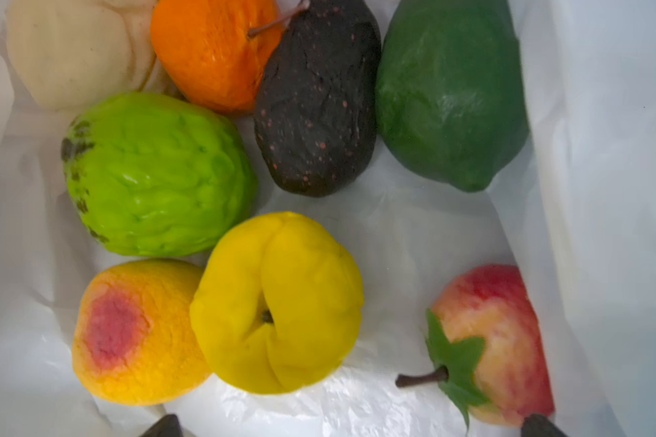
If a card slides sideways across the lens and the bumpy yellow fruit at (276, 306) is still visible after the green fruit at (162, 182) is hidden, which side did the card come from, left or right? left
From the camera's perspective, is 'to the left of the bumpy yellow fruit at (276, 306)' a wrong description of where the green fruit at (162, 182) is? no
